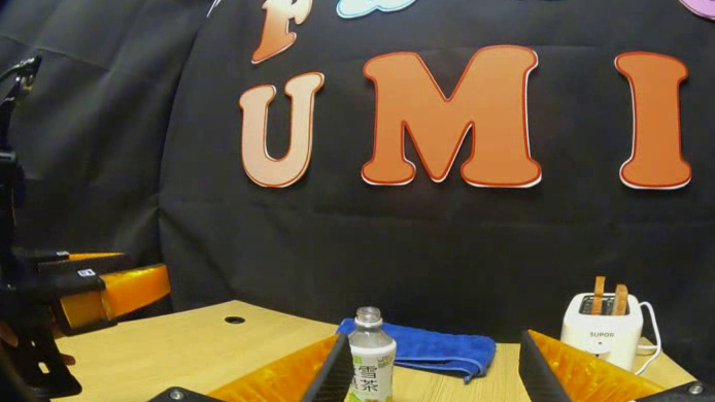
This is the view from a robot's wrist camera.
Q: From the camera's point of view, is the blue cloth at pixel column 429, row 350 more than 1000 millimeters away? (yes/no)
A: No
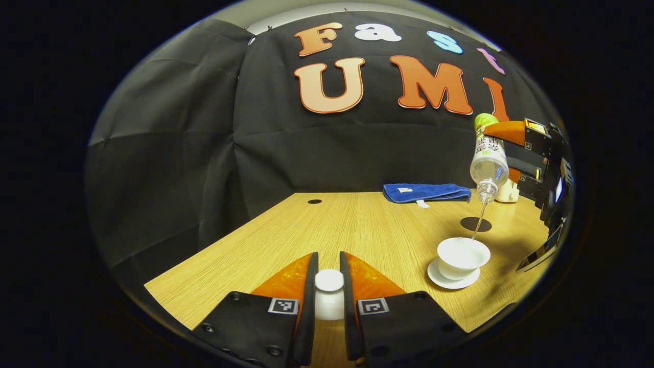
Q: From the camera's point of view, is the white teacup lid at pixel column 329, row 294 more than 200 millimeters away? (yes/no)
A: No
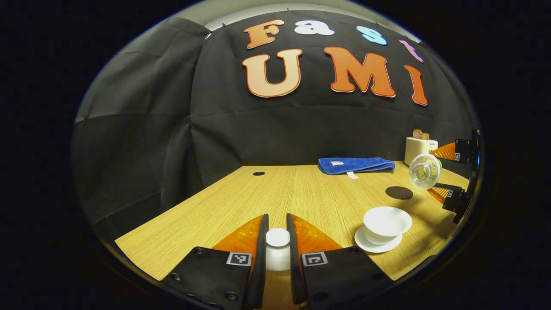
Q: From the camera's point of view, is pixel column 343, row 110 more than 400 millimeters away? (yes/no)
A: Yes
